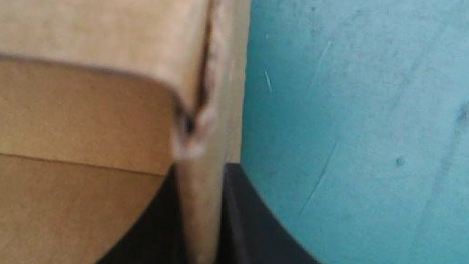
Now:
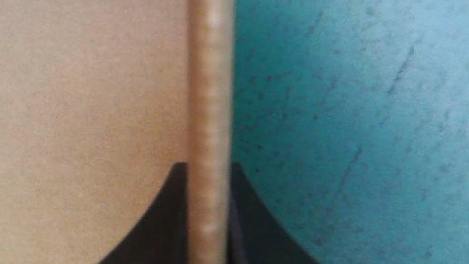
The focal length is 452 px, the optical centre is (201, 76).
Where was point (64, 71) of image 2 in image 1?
out of view
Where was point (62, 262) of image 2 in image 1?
out of view
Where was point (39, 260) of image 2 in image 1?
out of view
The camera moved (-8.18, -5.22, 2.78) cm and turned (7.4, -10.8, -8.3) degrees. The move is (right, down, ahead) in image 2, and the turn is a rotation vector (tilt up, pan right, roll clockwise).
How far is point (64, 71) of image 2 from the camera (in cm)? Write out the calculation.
Match in image 1: out of view, so can't triangulate
Depth by eye: about 17.1 cm
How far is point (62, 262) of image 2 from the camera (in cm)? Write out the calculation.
Match in image 1: out of view, so can't triangulate
Depth by eye: about 19.0 cm
